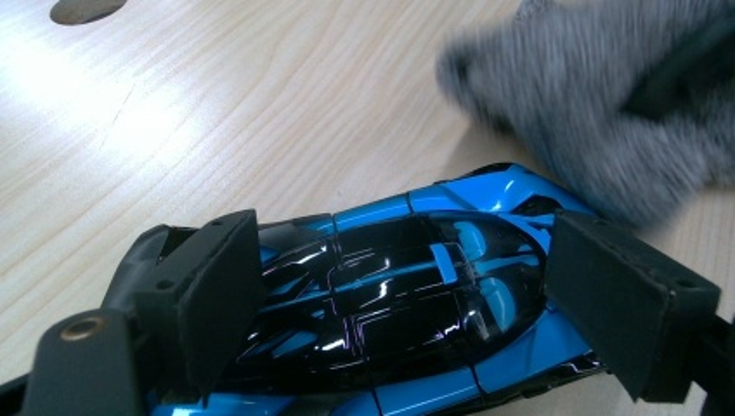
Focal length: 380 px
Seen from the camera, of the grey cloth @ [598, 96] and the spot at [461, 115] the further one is the spot at [461, 115].
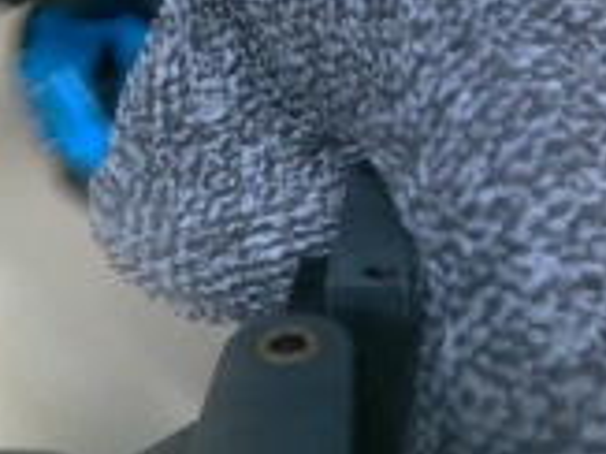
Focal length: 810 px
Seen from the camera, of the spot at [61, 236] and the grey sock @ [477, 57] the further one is the spot at [61, 236].
